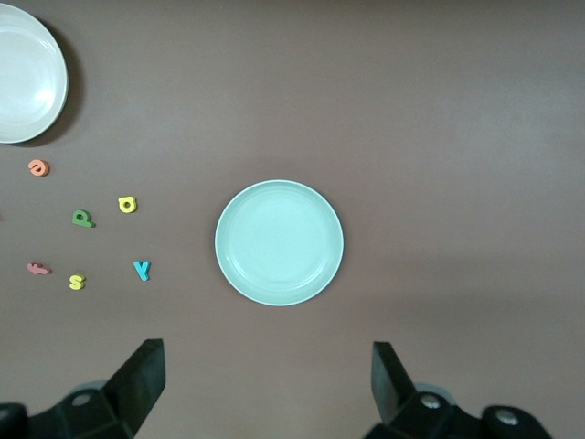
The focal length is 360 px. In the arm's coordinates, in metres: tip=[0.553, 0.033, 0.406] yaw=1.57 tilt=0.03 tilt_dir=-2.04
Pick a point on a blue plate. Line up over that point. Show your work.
Blue plate: pixel (279, 235)
Spot straight below the gripper: (293, 232)
Offset right in the picture: about -0.022 m
Offset up in the picture: about -0.004 m
Picture right, in the arm's axes = (cos(yaw), sin(yaw)) = (cos(1.57), sin(1.57)) = (0.001, 1.000)
Picture up, in the arm's axes = (-sin(yaw), cos(yaw)) = (-1.000, 0.001)
Move = offset right * picture right + offset up * picture up = -0.022 * (0.001, 1.000) + (-0.004) * (-1.000, 0.001) = (0.004, -0.022) m
Goal = tip + move = (0.553, 0.033) + (0.004, -0.022) = (0.557, 0.011) m
Distance to move = sqrt(0.004^2 + (-0.022)^2) = 0.022 m
Already lined up (within 0.02 m)? 0.022 >= 0.02, so no
